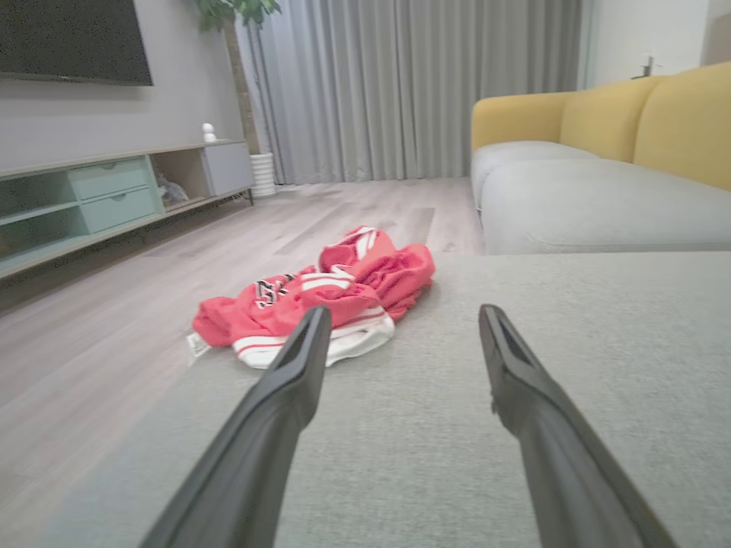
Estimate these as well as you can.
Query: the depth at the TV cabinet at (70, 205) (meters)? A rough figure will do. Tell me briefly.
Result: Estimated at 1.7 m.
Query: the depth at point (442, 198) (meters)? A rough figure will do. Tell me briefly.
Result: Estimated at 2.7 m.
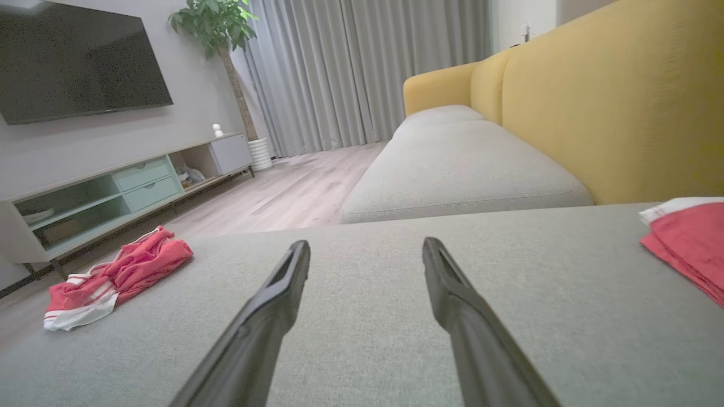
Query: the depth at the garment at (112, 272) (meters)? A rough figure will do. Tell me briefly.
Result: Estimated at 0.4 m.
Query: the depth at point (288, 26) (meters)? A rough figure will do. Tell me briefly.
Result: Estimated at 3.4 m.
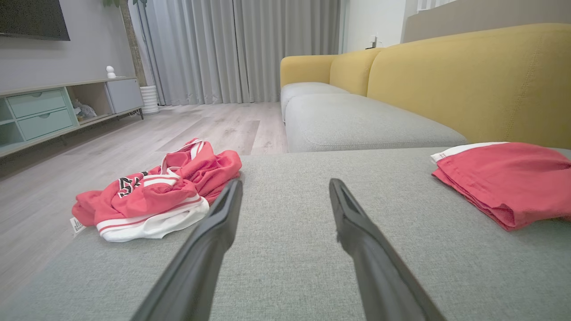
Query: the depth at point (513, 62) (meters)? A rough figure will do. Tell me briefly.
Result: Estimated at 0.6 m.
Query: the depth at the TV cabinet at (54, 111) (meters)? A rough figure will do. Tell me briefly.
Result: Estimated at 1.5 m.
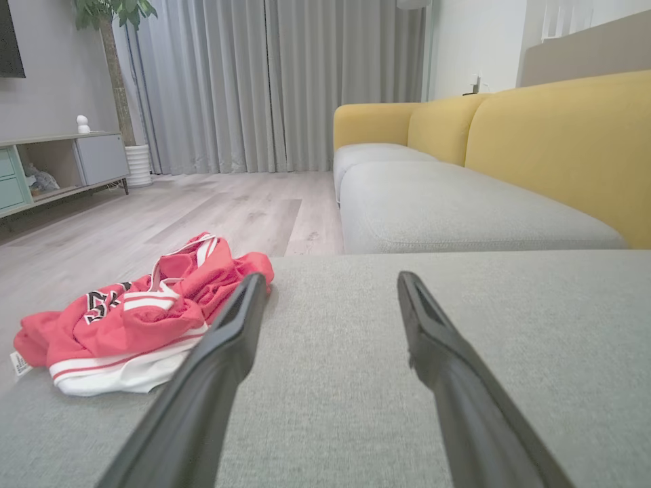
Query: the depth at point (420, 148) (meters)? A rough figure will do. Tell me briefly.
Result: Estimated at 2.4 m.
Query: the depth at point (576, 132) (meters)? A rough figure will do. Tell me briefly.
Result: Estimated at 0.9 m.
